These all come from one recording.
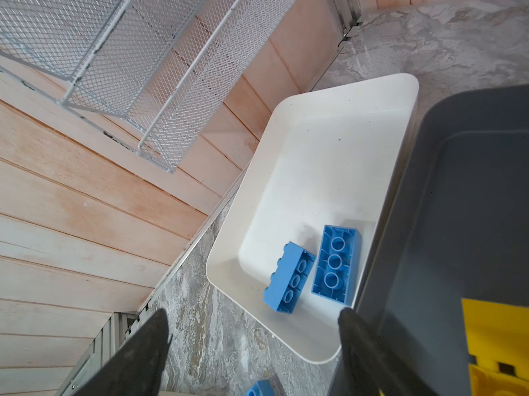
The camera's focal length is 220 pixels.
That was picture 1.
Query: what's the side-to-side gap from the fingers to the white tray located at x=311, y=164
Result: 8.3 centimeters right
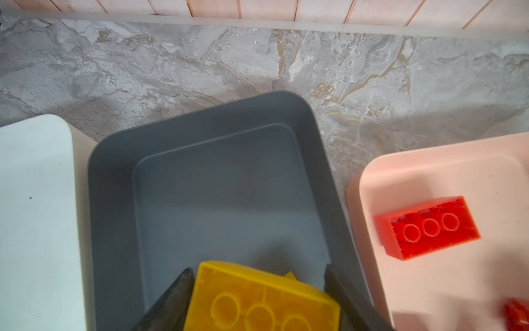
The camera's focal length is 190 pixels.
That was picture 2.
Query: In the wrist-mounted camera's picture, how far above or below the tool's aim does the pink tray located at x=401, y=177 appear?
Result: 0.5 centimeters up
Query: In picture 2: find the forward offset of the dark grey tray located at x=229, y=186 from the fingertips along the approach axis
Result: approx. 9.3 centimeters
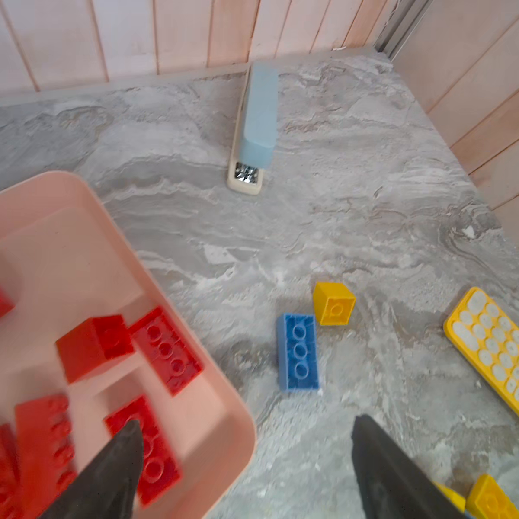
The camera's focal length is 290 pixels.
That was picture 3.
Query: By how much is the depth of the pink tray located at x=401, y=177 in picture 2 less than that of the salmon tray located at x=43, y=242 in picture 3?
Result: 8.6 centimeters
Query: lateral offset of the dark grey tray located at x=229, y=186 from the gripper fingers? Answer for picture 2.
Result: 2.7 centimeters left
